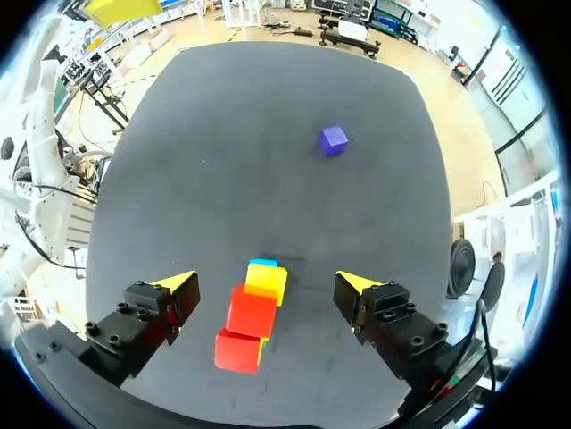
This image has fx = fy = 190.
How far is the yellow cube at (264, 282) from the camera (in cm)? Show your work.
Real size ≈ 3.1 cm
Opposite edges: (245, 279), (285, 287)
Size in pixels = sqrt((285 - 245)^2 + (287 - 279)^2) = 41 px
Distance = focal length * real size / size in pixels = 190 * 3.1 / 41 = 14.4 cm
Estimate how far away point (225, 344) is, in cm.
10.1
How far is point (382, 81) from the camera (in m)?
0.309
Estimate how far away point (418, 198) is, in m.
0.243
